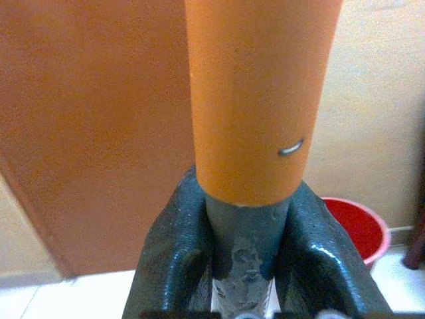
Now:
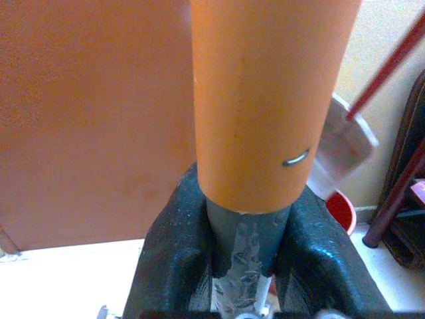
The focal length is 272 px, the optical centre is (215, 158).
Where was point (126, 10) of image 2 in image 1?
[161, 69]
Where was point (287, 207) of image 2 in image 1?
on the gripper
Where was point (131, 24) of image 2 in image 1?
[164, 79]
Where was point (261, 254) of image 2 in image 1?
on the gripper
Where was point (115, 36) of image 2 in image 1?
[153, 90]
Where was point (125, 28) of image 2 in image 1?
[160, 83]
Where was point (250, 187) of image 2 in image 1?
moved
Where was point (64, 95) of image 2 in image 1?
[112, 140]
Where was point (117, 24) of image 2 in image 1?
[154, 80]
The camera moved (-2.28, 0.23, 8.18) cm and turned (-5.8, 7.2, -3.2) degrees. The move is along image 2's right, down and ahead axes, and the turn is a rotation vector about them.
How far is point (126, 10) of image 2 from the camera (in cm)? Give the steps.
Match in image 1: (161, 69)
Lens distortion: small
Corrected for the turn = (161, 69) rotated by (5.8, -7.2, 3.2) degrees = (128, 30)
Disparity in y = 30 - 10 = 20 px
Pixels from centre = 30 - 158 = -128 px
Depth = (focal length * move down - pixels from centre * move ahead) / disparity = (272 * 0.23 - (-128) * 8.18) / 20 = (62.56 - (-1047.04)) / 20 = 1109.6 / 20 = 55.5 cm
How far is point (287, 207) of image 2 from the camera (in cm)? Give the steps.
Match in image 1: it moves with the camera, so can't triangulate
Depth by eye ≈ 6.3 cm
